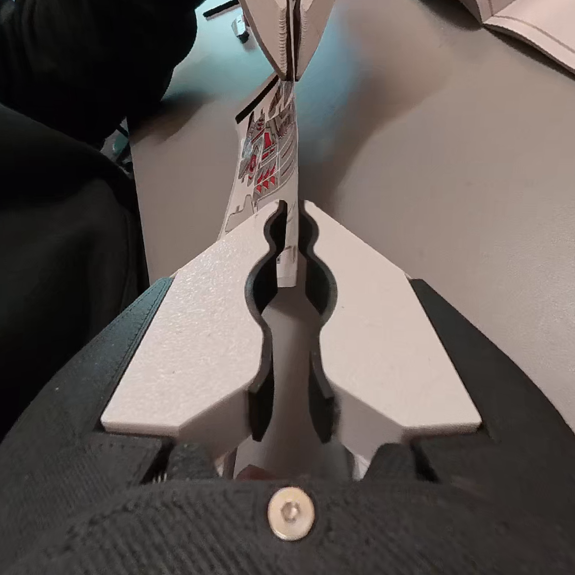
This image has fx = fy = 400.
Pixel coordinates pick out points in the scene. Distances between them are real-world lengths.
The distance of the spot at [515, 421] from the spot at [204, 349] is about 2in.
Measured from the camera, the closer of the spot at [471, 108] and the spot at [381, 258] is the spot at [381, 258].
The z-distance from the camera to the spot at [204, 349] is 3in.
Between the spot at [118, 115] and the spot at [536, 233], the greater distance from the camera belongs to the spot at [118, 115].
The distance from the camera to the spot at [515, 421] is 3in.
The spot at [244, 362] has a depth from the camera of 3in.
